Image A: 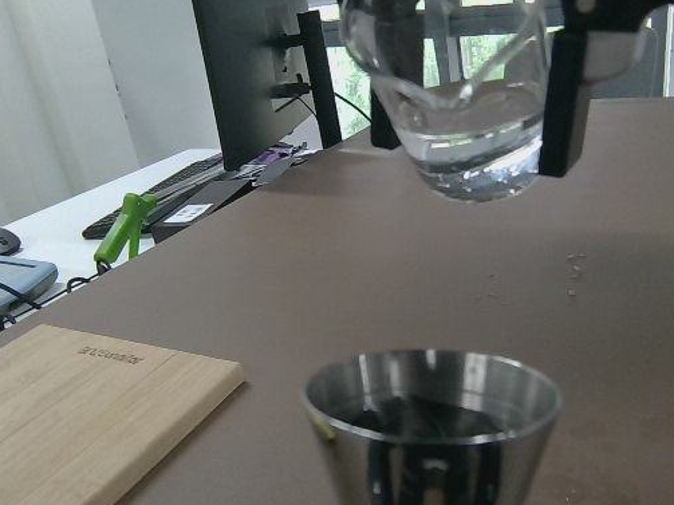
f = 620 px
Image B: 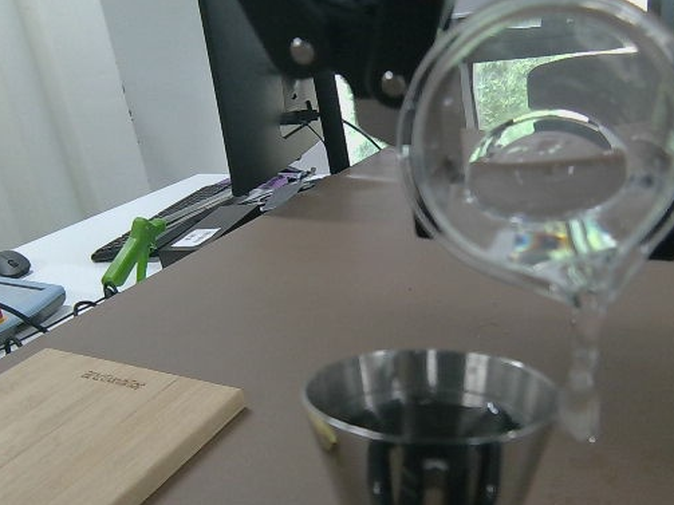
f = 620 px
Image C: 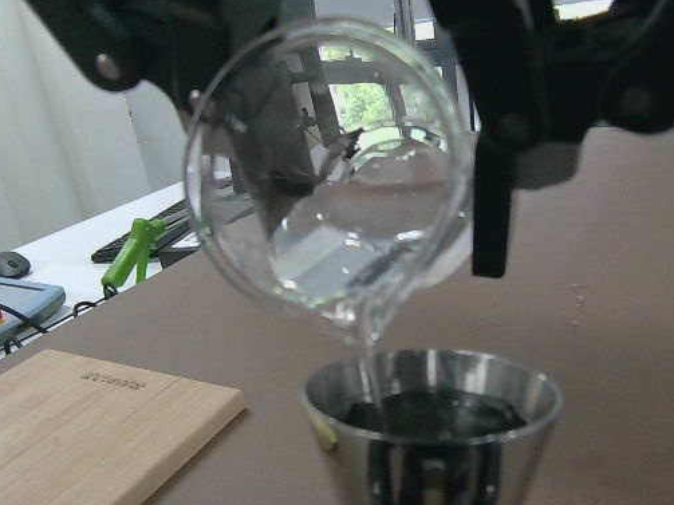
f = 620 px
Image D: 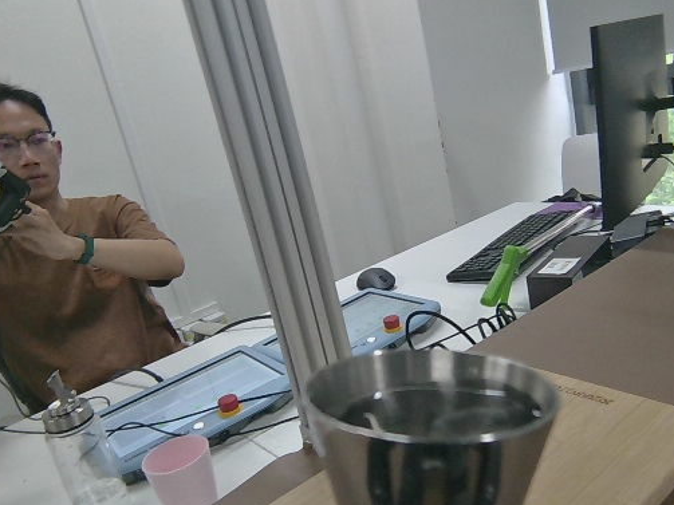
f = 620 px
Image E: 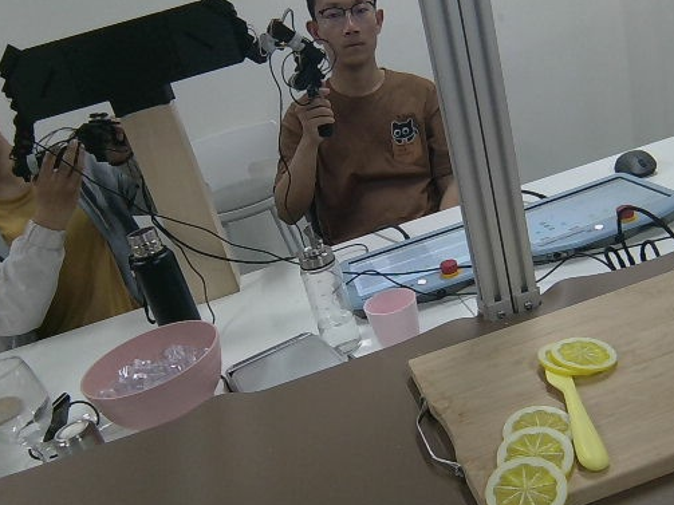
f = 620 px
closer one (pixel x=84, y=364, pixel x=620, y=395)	pixel x=620, y=395
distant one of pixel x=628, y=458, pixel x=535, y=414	pixel x=535, y=414
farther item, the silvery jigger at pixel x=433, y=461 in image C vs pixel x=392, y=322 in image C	pixel x=392, y=322 in image C
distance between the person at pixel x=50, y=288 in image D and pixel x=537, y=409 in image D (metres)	1.479
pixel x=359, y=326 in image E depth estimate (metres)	1.010
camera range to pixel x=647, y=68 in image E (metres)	2.592
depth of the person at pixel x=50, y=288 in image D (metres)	1.427
